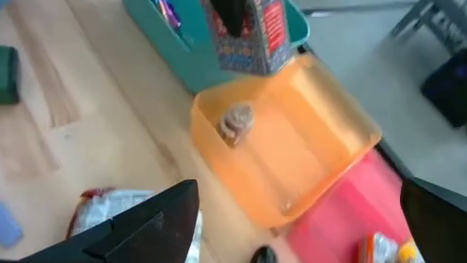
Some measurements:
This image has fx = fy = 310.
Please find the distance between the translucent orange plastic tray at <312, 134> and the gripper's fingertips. 40.8 cm
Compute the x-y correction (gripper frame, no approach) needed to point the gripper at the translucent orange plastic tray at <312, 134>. 4.4 cm right / 11.1 cm down
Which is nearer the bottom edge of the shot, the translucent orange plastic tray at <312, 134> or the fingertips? the fingertips
